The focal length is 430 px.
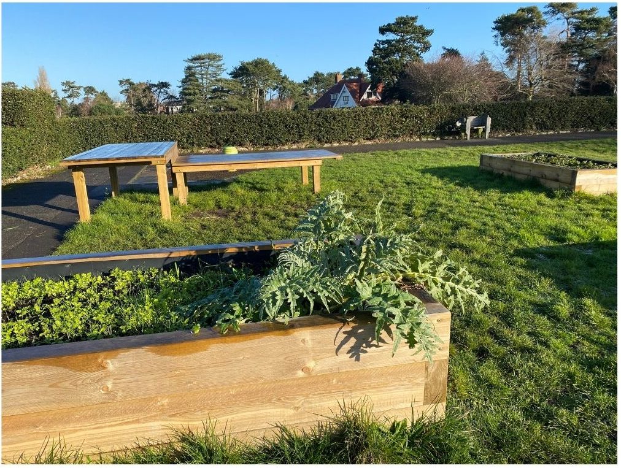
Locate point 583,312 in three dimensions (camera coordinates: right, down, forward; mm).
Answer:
(1819, 524, 2863)

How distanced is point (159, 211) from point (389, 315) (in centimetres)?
510

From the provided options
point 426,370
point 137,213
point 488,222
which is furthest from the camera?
point 137,213

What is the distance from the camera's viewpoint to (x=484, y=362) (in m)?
2.39

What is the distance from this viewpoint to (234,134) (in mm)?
15984

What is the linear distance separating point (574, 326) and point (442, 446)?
150 cm

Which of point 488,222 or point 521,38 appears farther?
point 521,38

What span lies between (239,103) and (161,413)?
37.1m

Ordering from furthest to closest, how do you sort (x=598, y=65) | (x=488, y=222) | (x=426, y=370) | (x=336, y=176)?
1. (x=598, y=65)
2. (x=336, y=176)
3. (x=488, y=222)
4. (x=426, y=370)

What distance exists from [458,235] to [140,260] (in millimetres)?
3213

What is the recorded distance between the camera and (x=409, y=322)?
156 centimetres

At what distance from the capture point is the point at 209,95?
36469 millimetres

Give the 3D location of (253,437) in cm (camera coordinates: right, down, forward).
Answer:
(-23, 82, 172)

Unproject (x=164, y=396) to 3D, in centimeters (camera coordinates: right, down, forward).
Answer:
(-55, 61, 161)

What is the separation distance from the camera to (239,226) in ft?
17.5

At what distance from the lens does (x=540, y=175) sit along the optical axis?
6512mm

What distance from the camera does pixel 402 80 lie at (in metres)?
31.3

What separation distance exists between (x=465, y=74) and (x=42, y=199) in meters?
25.6

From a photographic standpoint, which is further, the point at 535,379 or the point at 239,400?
the point at 535,379

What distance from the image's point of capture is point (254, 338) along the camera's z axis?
1621mm

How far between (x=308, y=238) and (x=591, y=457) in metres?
1.55

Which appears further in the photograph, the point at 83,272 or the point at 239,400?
the point at 83,272

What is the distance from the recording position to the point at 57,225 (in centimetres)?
586
